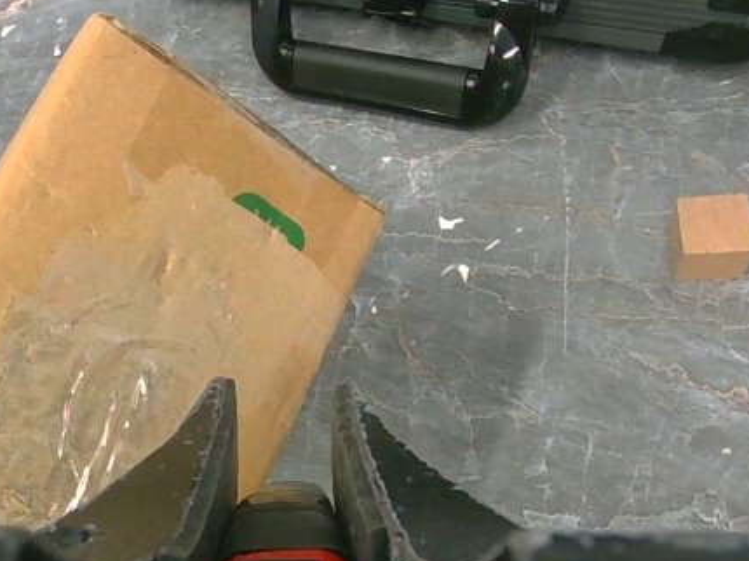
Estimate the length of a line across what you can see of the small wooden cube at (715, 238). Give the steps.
Real span ≈ 3.4 cm
Edges: (715, 196), (715, 281)
Span in pixels = 281 - 196 = 85 px
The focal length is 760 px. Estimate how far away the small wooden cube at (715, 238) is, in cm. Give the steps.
Distance from the camera = focal length × real span / span in pixels = 760 × 3.4 / 85 = 30.4 cm
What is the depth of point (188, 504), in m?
0.085
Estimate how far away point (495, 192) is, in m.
0.339
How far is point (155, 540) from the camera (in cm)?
7.3
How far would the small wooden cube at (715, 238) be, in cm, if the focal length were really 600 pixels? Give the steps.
Distance from the camera = focal length × real span / span in pixels = 600 × 3.4 / 85 = 24.0 cm
